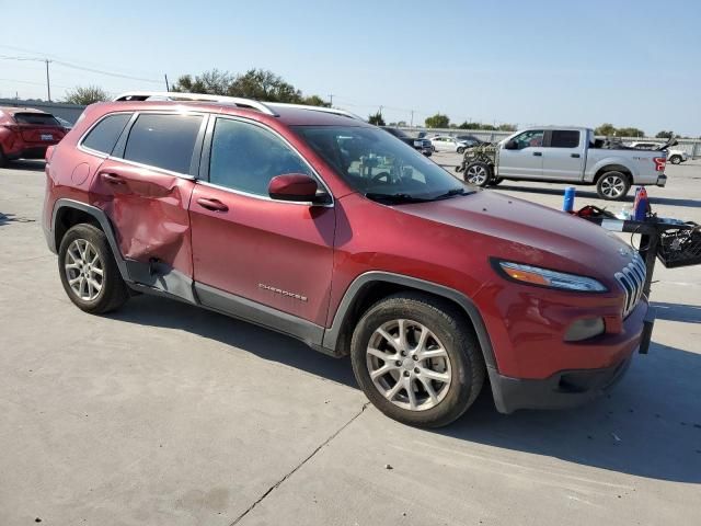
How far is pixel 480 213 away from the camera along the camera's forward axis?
135 inches

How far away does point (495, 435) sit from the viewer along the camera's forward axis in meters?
3.23

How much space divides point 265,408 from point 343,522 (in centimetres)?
106

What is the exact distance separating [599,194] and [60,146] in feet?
45.7

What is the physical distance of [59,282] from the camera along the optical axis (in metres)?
5.62

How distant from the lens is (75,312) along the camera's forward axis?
4.78m

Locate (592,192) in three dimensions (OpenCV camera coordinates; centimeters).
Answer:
(739, -216, 1736)

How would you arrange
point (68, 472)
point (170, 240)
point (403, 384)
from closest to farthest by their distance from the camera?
point (68, 472)
point (403, 384)
point (170, 240)

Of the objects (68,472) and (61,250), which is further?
(61,250)

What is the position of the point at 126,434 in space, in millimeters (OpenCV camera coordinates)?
(-1199, 917, 3037)

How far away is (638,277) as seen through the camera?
338 cm

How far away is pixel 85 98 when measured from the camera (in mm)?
59625

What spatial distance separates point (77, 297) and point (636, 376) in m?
4.43

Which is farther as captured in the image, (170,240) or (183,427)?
(170,240)

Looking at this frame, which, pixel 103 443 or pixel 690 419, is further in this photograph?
pixel 690 419

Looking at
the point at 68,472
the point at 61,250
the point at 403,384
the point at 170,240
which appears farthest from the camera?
the point at 61,250

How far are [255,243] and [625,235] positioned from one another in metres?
7.28

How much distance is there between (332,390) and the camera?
144 inches

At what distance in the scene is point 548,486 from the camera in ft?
9.15

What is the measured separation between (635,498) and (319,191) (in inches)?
90.5

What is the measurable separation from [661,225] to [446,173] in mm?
1848

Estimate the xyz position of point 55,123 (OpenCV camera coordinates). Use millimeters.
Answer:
(-8038, -3803, 15453)

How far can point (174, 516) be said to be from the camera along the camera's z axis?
8.04 ft
